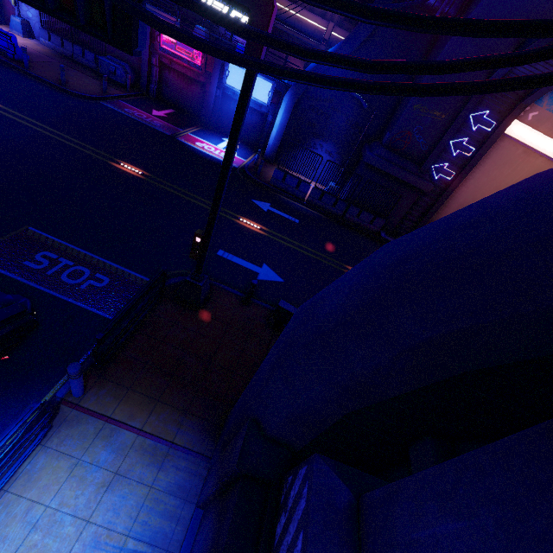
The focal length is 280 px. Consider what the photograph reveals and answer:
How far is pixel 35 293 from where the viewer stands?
726cm

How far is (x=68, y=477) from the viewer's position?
4910 mm

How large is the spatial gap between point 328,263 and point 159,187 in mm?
8882

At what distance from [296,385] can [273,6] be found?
18.7 ft

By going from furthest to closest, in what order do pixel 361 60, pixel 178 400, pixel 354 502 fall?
pixel 178 400 > pixel 361 60 > pixel 354 502

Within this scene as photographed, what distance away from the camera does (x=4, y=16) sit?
20.8 m

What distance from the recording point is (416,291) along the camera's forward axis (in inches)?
92.9

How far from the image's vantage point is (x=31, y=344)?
20.9 ft

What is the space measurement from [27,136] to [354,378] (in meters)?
16.6

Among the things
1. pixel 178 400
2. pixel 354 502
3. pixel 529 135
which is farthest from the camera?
pixel 529 135

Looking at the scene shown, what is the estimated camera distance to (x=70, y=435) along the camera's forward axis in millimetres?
5332

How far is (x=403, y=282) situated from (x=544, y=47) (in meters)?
2.40

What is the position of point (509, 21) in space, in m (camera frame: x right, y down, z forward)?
(1.86, -2.04, 2.21)

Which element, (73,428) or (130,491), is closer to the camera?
(130,491)

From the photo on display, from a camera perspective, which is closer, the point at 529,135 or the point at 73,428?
the point at 73,428

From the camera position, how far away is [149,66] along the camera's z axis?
2072 centimetres

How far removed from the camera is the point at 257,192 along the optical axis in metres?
16.6

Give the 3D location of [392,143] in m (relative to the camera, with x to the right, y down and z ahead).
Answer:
(6.77, -7.78, 16.11)

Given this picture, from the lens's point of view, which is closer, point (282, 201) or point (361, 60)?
point (361, 60)

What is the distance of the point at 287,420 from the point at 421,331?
2.12 meters

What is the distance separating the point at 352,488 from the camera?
2607 millimetres

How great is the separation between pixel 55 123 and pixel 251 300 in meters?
13.8

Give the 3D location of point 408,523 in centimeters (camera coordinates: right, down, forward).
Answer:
(90, 168, 189)
